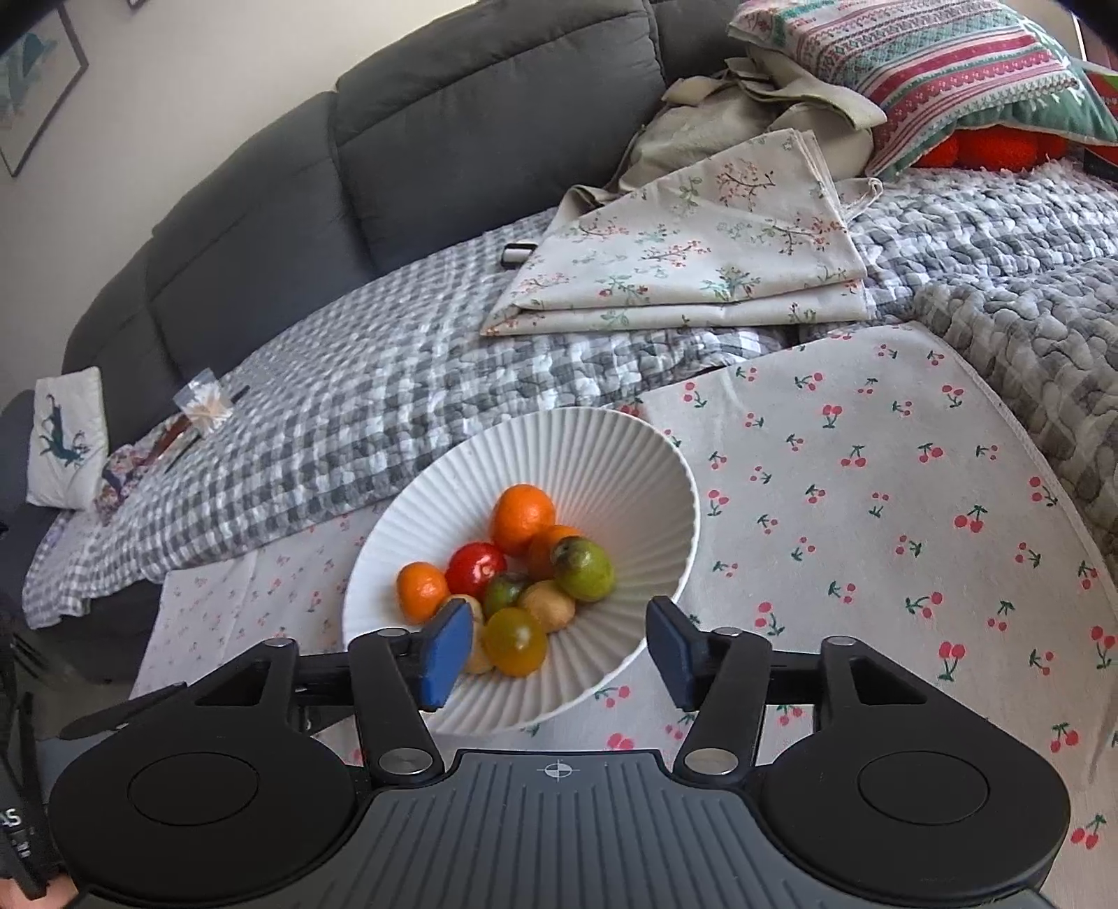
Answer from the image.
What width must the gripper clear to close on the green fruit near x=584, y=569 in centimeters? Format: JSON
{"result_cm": 3.5}
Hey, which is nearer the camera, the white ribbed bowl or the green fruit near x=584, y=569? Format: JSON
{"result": "green fruit"}
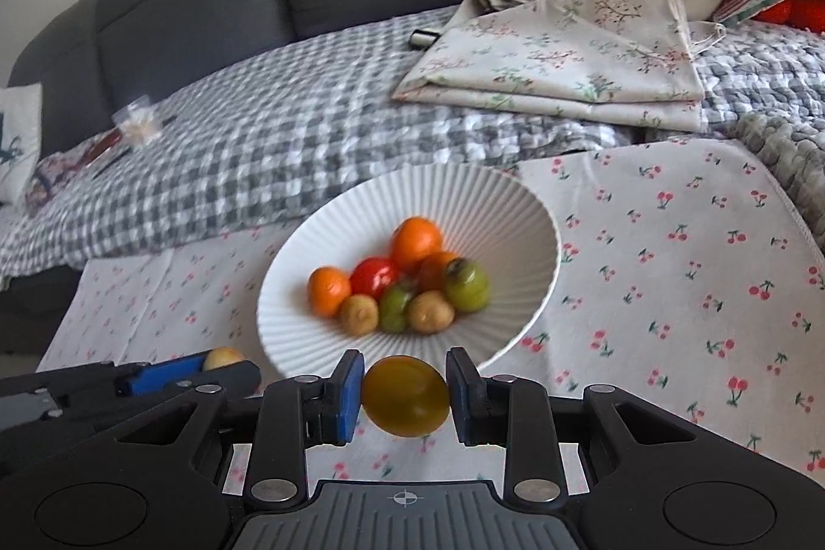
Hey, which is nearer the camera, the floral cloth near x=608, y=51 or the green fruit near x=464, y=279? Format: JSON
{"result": "green fruit"}
